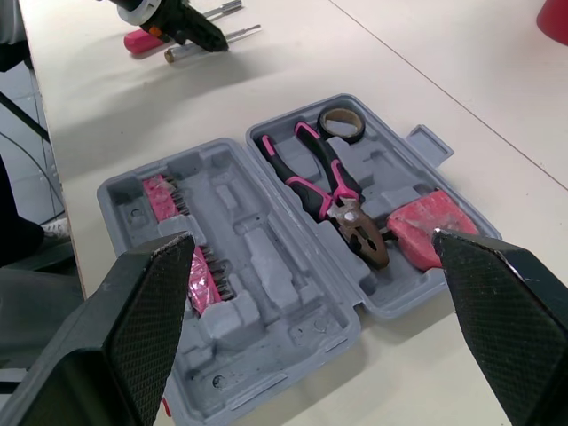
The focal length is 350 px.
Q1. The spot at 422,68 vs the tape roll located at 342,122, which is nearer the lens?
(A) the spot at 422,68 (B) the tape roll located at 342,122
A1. (B)

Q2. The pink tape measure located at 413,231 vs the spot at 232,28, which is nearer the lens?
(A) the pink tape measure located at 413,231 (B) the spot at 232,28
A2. (A)

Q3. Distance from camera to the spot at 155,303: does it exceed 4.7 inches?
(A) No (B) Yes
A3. (A)

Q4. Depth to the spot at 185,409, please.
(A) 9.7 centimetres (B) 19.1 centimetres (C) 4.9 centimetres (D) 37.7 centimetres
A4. (B)

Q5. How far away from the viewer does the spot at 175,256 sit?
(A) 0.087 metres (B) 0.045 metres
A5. (A)

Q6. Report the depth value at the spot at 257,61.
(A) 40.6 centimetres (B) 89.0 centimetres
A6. (A)

